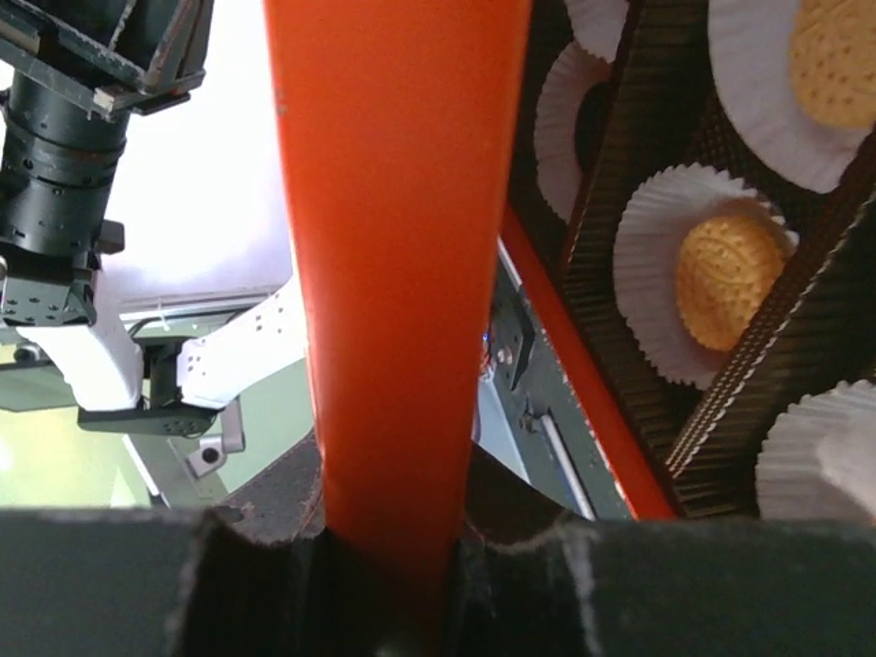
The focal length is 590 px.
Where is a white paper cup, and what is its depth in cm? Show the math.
Position in the image: (579, 69)
Edges: (544, 198), (582, 50)
Size in pixels = √((582 - 544)² + (198 - 50)²) = 153 px
Physical size ≈ 7.5 cm
Depth = focal length × physical size / size in pixels = 590 × 7.5 / 153 = 28.9 cm
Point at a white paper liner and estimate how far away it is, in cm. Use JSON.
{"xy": [689, 195], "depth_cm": 21.5}
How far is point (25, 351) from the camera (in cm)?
83.7
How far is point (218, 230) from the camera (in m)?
0.803
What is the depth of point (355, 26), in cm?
4.4
